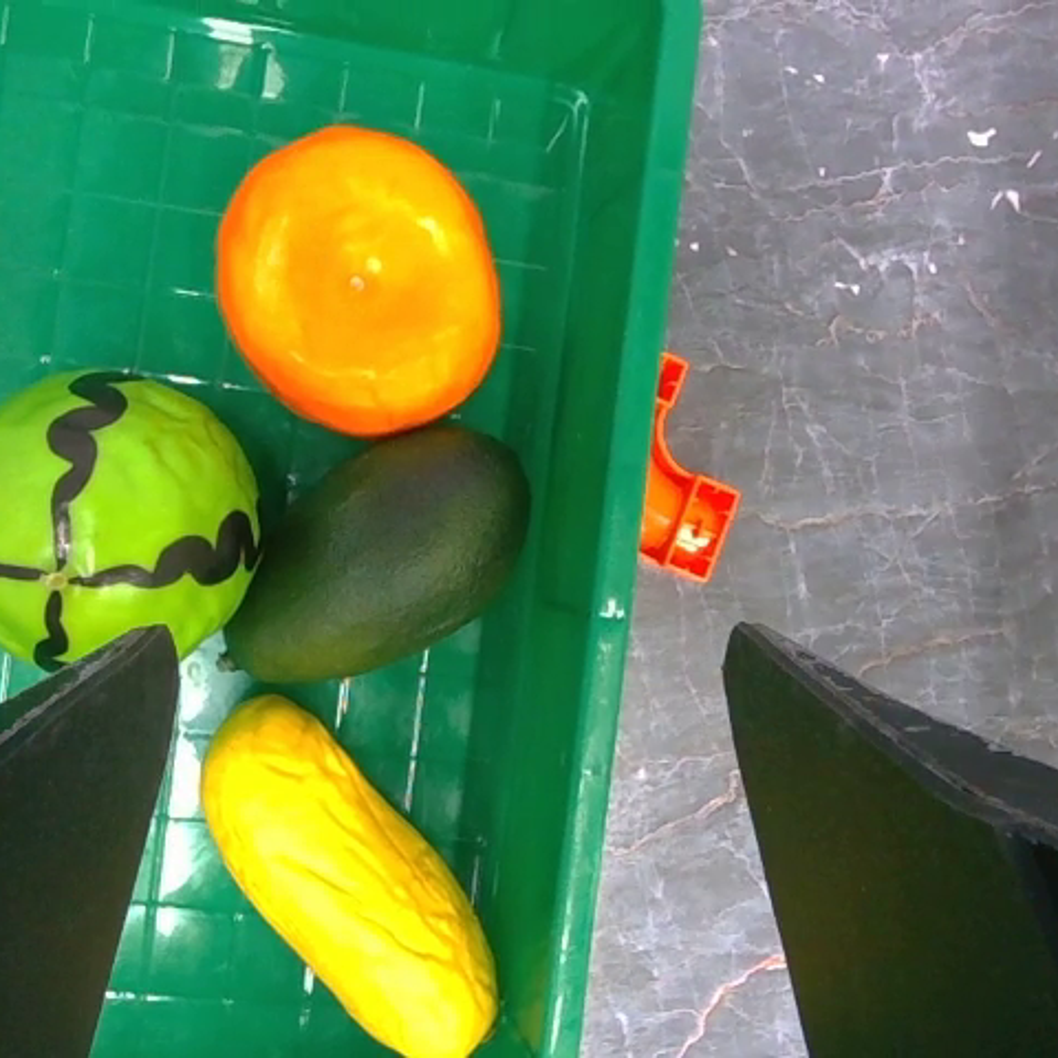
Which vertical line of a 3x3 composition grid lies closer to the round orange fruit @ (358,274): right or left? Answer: left
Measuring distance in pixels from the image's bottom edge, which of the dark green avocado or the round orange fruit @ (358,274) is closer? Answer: the dark green avocado
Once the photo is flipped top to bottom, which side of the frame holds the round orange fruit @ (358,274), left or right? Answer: left
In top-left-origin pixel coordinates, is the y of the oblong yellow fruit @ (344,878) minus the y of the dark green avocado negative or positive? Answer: positive
